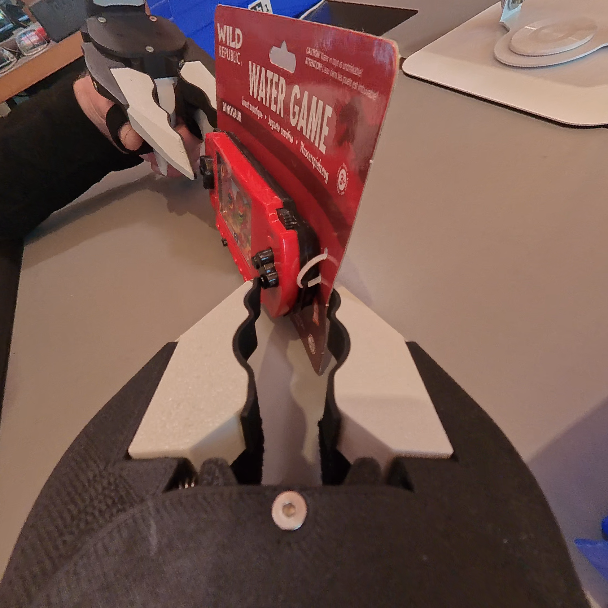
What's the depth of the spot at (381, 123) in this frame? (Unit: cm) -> 8.0 centimeters
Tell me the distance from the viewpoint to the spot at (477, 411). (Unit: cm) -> 7.3 centimeters
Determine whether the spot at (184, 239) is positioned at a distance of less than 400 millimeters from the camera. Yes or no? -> yes
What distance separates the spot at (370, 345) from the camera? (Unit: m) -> 0.092 meters
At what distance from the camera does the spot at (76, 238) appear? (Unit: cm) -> 34.5 centimeters
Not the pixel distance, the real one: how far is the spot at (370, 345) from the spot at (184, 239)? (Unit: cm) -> 25.1 centimeters
